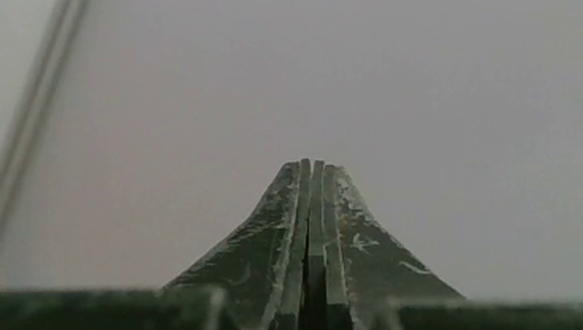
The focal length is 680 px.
Between the point at 60,148 and the point at 491,83, the one that lies farther from the camera is the point at 60,148.
Relative to the camera, the point at 129,257 sits at a depth of nine hundred twenty-nine millimetres.
Seen from the camera, the point at 506,286 lies at a depth of seven hundred seventy-seven millimetres.
The camera is separated from the point at 94,264 by nine hundred forty-seven millimetres.
The depth of the point at 21,216 is nine hundred seventy-four millimetres.
The point at 110,154 has a depth from the camera of nine hundred nineteen millimetres.
Measured in 3D, the distance from the point at 506,286 to the point at 491,83 is two hundred thirty-one millimetres.
